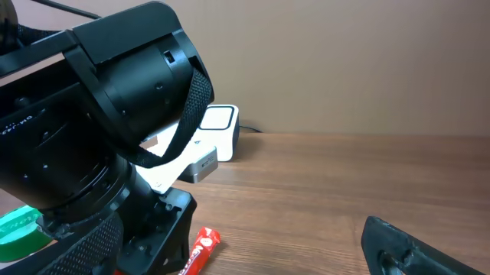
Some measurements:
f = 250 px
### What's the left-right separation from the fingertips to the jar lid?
Around 0.221 m left.

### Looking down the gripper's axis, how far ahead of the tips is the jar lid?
Something like 0.109 m.

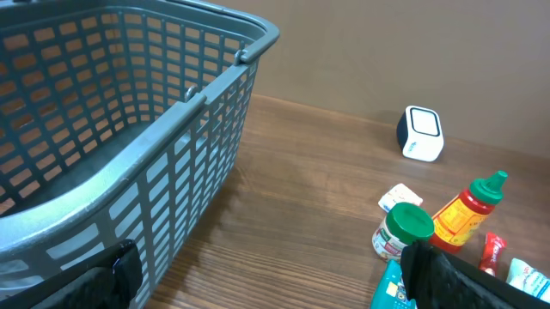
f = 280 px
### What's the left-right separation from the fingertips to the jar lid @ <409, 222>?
Around 0.201 m right.

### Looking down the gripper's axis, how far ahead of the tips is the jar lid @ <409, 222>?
Something like 0.260 m.

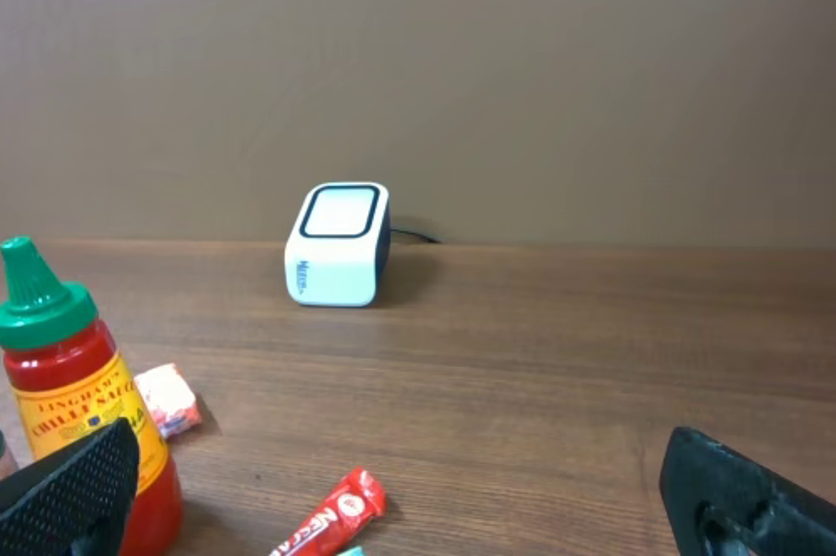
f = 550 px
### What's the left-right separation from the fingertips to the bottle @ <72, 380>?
Around 0.148 m left.

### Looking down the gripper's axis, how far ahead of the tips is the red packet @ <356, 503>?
Something like 0.141 m.

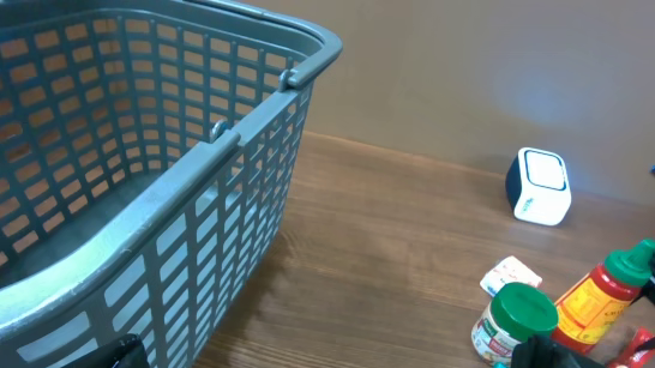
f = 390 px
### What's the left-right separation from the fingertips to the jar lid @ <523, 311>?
Around 0.201 m right.

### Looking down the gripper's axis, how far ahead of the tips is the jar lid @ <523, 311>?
Something like 0.260 m.

